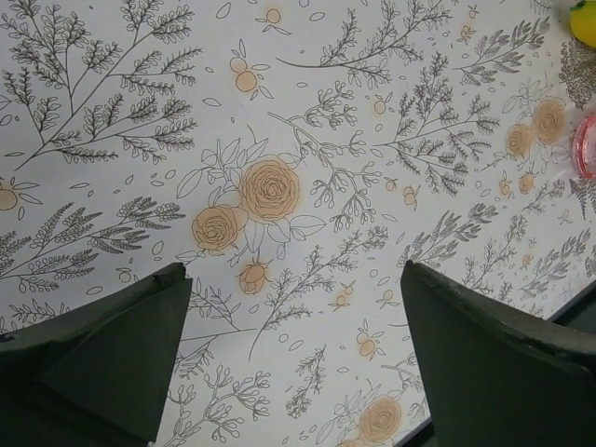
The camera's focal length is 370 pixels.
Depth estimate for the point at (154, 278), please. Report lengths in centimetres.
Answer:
About 12.3 centimetres
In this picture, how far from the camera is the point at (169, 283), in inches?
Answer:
About 5.1 inches
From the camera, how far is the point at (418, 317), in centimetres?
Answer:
About 12.6 centimetres
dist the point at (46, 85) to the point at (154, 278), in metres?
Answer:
About 0.123 metres
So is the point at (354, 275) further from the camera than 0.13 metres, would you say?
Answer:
Yep
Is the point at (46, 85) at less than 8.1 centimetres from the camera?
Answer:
Nope
